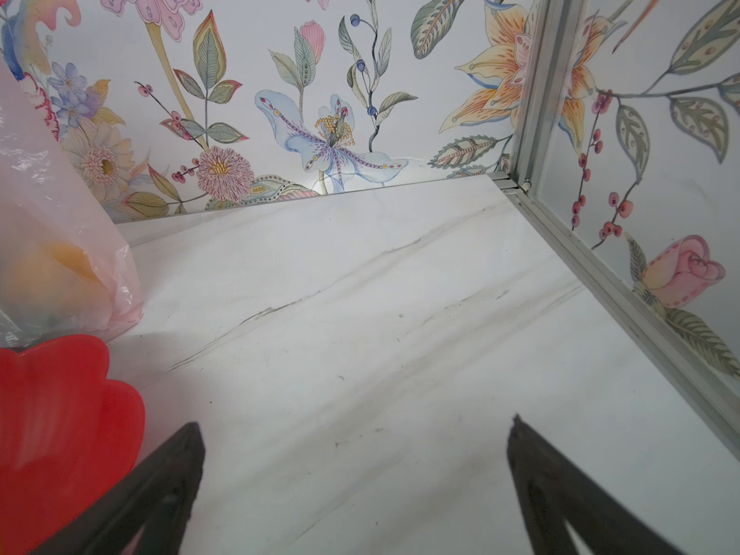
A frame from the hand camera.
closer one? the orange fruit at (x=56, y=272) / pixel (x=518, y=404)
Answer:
pixel (x=518, y=404)
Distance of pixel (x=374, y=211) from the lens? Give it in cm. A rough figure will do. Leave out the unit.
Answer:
41
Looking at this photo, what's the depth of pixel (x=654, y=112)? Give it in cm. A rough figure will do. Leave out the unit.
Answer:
29
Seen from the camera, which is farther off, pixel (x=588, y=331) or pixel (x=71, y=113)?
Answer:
pixel (x=71, y=113)
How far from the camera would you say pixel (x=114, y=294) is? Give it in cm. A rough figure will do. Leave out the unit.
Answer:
29
